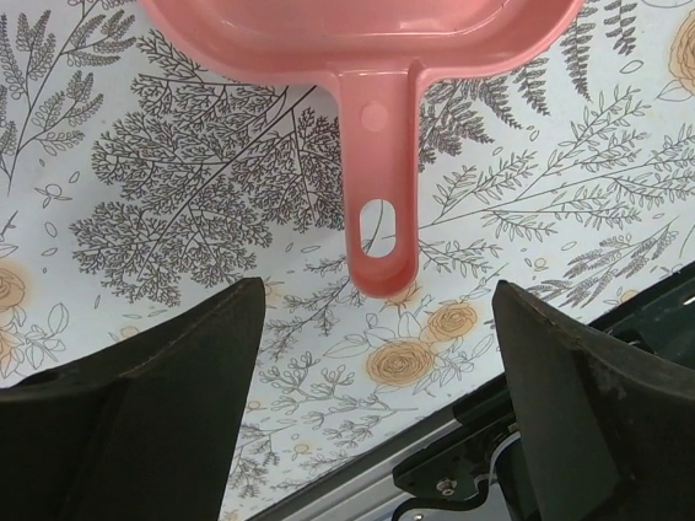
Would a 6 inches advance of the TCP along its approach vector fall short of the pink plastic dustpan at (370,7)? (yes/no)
no
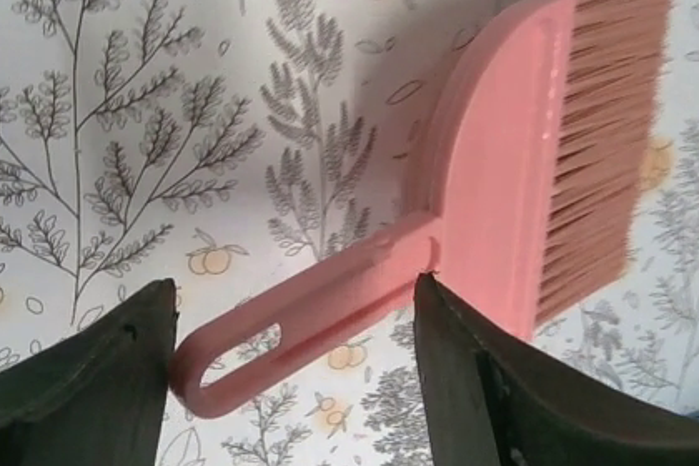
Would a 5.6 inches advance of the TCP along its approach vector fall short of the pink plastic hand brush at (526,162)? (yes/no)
no
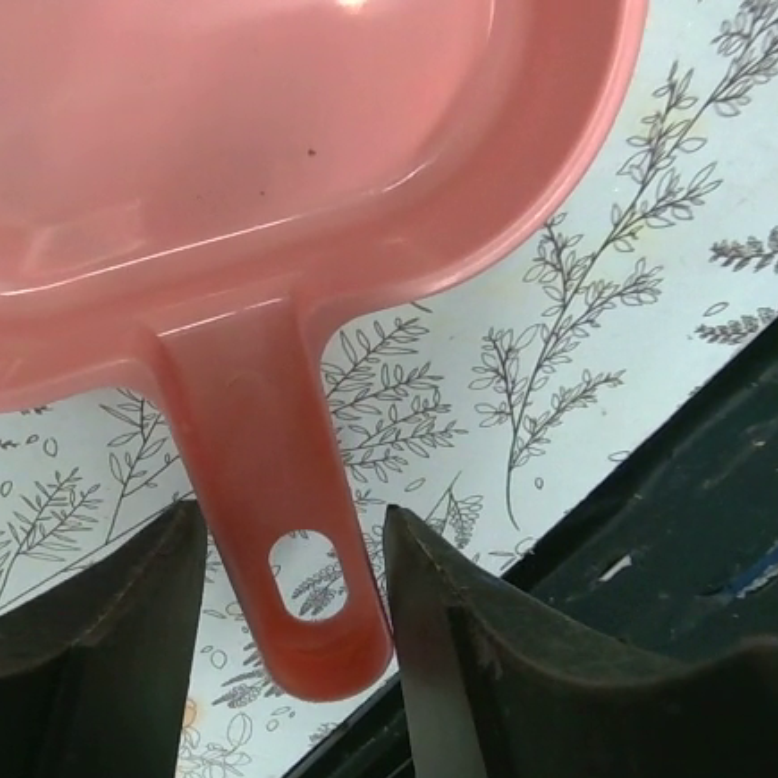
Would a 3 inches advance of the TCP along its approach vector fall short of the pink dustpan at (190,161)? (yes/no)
no
